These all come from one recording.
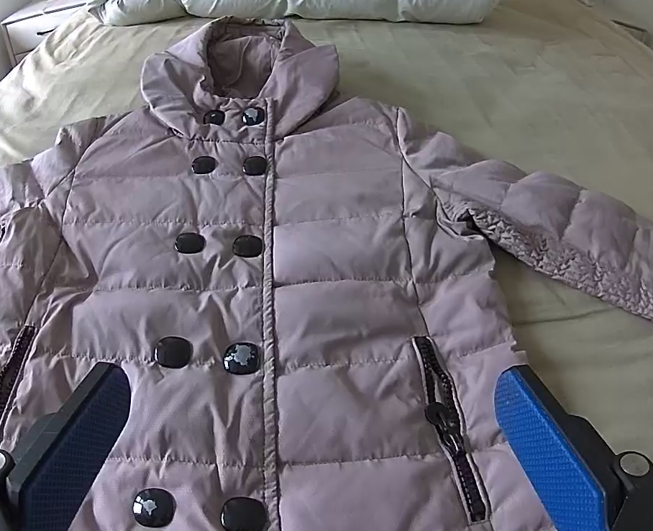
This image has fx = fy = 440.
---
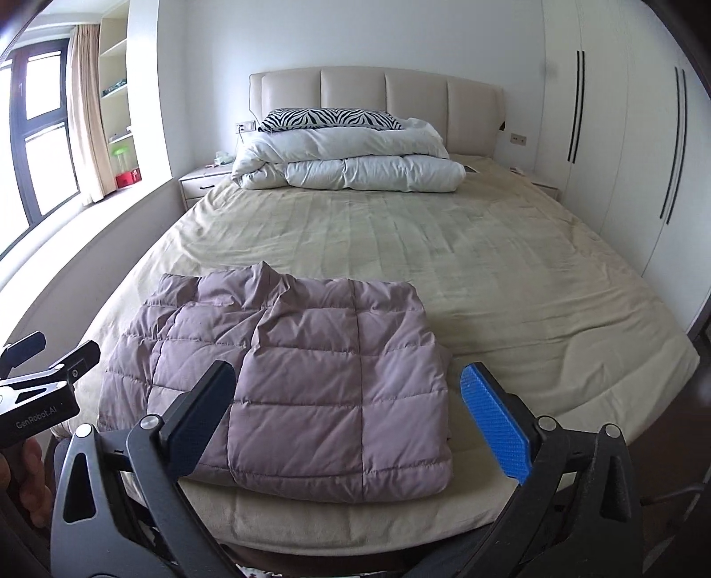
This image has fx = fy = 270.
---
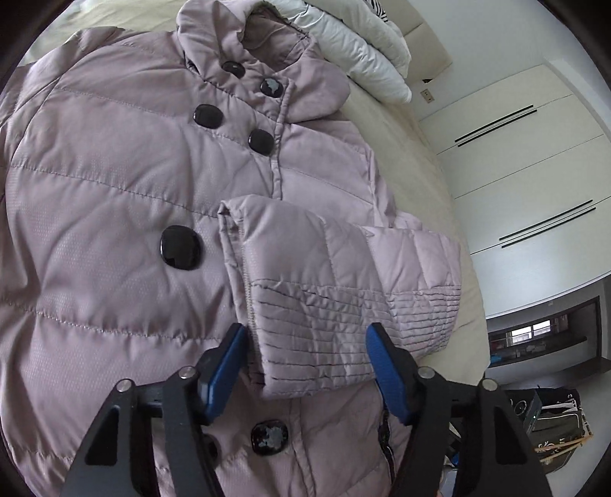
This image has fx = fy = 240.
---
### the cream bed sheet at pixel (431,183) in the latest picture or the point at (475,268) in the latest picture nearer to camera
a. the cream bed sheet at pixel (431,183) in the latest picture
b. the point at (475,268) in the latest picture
a

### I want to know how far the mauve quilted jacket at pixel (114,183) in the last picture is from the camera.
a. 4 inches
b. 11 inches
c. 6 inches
a

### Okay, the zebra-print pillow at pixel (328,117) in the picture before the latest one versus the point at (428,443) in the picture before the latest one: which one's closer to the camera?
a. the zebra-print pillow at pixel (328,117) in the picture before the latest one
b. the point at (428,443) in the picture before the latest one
b

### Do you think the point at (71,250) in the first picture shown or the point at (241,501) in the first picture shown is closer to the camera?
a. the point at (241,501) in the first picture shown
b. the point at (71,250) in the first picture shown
a

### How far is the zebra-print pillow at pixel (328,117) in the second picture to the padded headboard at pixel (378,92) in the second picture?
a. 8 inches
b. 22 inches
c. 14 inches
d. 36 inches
d

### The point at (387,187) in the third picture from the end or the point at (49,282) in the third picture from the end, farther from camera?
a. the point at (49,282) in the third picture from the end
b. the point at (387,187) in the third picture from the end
b

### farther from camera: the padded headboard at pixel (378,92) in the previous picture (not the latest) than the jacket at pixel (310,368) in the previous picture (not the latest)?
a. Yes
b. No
a

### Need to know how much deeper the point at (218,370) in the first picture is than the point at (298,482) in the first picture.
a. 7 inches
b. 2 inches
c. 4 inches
b

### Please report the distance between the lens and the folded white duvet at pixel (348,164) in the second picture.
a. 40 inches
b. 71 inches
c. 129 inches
a

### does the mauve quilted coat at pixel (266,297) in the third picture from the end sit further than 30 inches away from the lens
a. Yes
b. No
b

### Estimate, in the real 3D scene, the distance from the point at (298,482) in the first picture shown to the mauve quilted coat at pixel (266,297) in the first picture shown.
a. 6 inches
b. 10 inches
a

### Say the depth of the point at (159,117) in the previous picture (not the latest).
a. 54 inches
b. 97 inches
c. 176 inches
a

